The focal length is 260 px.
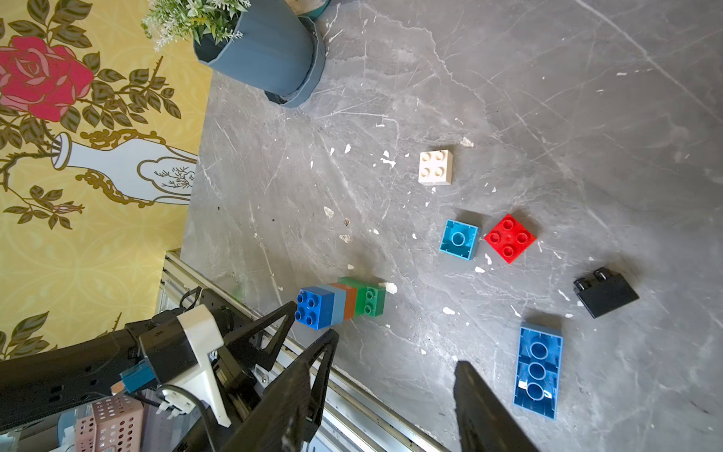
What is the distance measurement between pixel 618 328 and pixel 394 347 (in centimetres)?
21.0

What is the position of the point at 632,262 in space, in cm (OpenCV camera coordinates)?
(22.0, 2.8, 20.3)

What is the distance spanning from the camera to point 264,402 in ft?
0.245

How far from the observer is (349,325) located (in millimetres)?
354

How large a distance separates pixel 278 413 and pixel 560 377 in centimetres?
26.1

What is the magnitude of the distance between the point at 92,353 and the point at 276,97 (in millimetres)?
410

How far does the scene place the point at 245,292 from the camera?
19.27 inches

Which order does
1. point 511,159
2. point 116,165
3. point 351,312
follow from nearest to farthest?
point 511,159 < point 351,312 < point 116,165

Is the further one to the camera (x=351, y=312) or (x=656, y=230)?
(x=351, y=312)

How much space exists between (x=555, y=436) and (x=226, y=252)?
1.797 feet

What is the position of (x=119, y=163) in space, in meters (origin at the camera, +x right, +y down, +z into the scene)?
(-0.501, -0.121, 0.576)

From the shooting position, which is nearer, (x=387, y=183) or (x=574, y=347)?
(x=574, y=347)

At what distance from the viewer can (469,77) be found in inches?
11.38

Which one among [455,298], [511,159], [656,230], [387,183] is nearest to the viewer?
[656,230]

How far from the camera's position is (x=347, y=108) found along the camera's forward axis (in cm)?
38.5

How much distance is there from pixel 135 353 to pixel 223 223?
0.242 m

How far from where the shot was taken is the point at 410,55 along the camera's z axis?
13.12 inches

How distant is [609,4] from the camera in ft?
0.732

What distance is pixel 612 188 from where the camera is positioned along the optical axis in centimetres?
21.3

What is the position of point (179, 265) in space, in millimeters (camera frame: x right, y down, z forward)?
(-422, 84, 640)

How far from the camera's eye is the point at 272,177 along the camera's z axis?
0.471 metres

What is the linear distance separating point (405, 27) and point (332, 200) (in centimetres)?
23.4

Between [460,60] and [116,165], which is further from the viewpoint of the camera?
[116,165]
